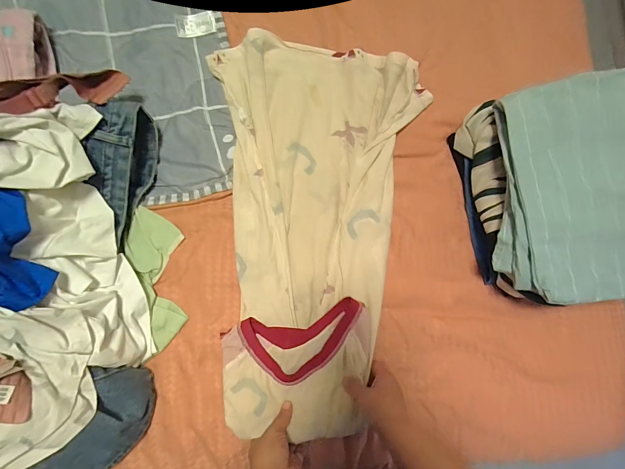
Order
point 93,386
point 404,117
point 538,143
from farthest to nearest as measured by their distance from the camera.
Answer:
1. point 404,117
2. point 538,143
3. point 93,386

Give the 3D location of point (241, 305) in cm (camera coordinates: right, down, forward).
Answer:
(-11.4, 11.3, 52.4)

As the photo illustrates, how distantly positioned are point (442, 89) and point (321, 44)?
24.6cm

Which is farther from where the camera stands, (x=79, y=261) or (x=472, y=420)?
(x=472, y=420)

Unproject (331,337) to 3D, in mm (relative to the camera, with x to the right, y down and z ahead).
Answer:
(30, 160, 508)

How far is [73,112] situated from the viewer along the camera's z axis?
446 mm

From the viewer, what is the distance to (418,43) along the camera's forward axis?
632mm

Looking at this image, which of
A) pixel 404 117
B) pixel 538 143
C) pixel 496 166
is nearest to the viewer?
pixel 538 143

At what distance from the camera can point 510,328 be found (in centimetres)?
56.0

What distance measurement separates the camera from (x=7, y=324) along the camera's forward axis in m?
0.366

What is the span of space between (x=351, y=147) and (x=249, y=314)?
332mm

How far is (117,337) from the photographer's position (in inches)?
17.97

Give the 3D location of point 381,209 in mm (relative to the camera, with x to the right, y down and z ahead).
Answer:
(118, -43, 555)

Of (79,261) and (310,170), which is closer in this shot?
(79,261)

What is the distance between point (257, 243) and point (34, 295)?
11.09 inches

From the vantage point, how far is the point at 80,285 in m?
0.443

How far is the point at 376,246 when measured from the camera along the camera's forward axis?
54.1 cm

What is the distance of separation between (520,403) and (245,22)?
819 mm

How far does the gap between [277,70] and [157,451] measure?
0.657 meters

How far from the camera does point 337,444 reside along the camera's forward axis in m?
0.538

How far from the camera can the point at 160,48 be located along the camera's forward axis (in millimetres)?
572

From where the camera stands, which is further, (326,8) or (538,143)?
(326,8)

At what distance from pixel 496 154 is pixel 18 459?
76.9cm
